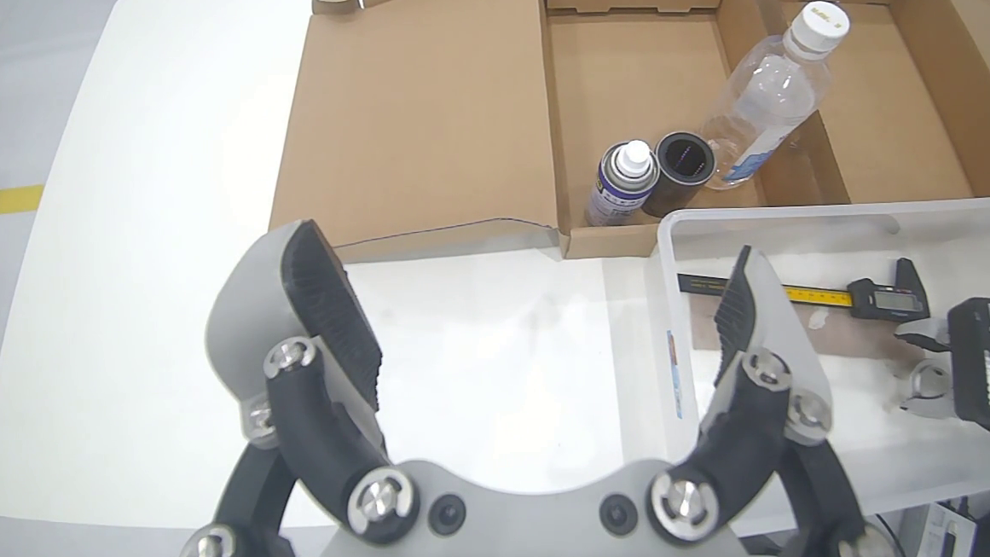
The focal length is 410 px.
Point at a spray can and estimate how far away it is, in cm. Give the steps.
Location: (629, 165)
Edges: (597, 177), (649, 192)
Size in pixels = sqrt((649 - 597)^2 + (192 - 177)^2) = 54 px
Real size: about 3.9 cm
Distance from the camera = focal length * real size / size in pixels = 410 * 3.9 / 54 = 29.6 cm
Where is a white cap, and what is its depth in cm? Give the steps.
Location: (819, 28)
Edges: (802, 10), (836, 45)
Size in pixels = sqrt((836 - 802)^2 + (45 - 10)^2) = 49 px
Real size: about 2.9 cm
Distance from the camera = focal length * real size / size in pixels = 410 * 2.9 / 49 = 24.3 cm
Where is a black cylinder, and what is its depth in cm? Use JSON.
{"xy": [686, 159], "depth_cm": 34.4}
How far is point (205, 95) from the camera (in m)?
0.434
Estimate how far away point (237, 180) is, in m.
0.398
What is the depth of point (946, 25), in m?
0.418
